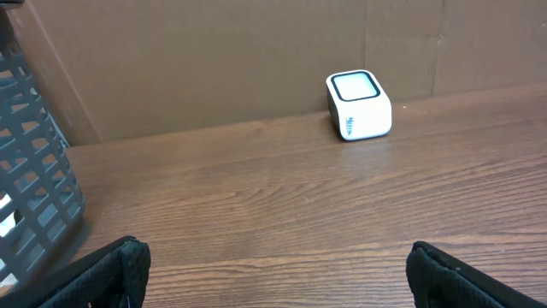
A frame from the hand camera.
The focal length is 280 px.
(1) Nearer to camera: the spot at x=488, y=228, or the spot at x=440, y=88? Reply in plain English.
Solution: Out of the spot at x=488, y=228 and the spot at x=440, y=88, closest to the camera is the spot at x=488, y=228.
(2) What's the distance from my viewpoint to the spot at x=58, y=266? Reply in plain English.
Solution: Looking through the camera, the spot at x=58, y=266 is about 32.2 cm away.
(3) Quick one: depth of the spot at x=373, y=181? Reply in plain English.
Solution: From the lens, the spot at x=373, y=181 is about 38.1 cm away.
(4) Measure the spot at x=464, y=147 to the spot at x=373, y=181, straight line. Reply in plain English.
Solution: As the crow flies, the spot at x=464, y=147 to the spot at x=373, y=181 is 16.5 cm.
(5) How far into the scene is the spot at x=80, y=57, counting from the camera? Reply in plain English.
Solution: The distance from the camera to the spot at x=80, y=57 is 58.6 cm.
